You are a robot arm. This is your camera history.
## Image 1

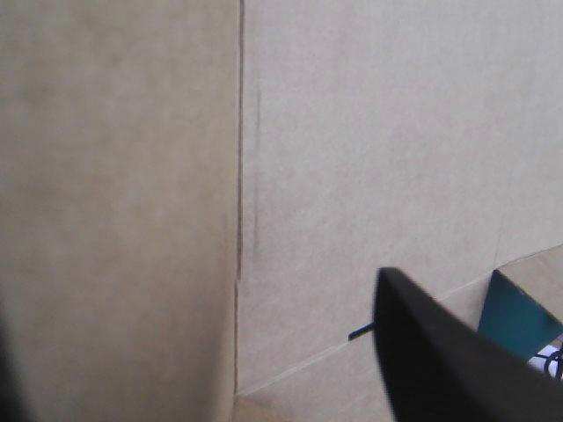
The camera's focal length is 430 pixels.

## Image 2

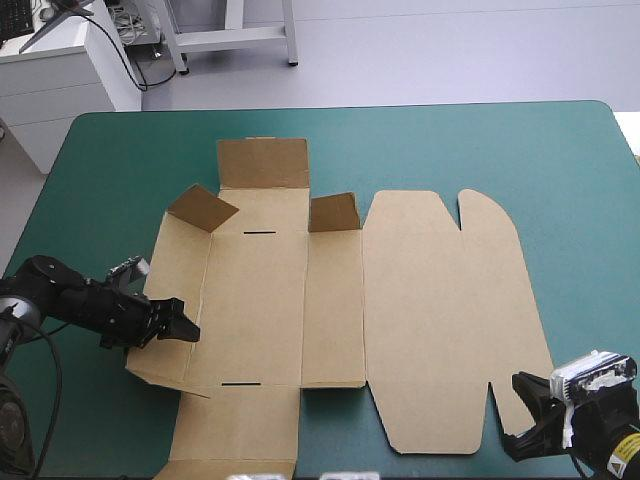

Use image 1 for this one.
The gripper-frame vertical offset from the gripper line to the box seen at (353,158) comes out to 0.021 m up.
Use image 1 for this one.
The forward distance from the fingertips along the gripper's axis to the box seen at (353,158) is 0.069 m.
